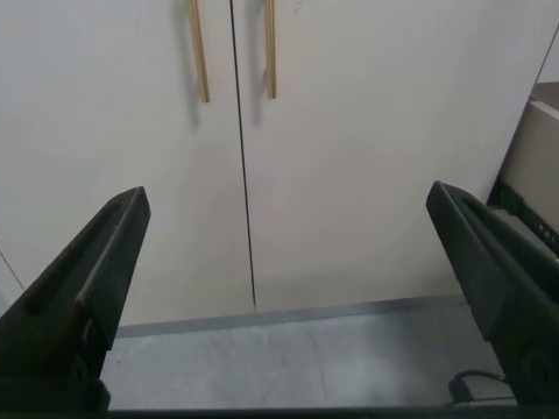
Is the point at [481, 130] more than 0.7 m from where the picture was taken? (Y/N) N.
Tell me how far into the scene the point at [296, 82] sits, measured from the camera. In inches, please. 18.5 in.
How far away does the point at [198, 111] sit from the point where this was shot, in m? 0.474 m.
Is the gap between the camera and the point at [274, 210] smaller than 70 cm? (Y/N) Y.
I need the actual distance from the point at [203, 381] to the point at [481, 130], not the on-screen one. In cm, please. 65.3 cm.
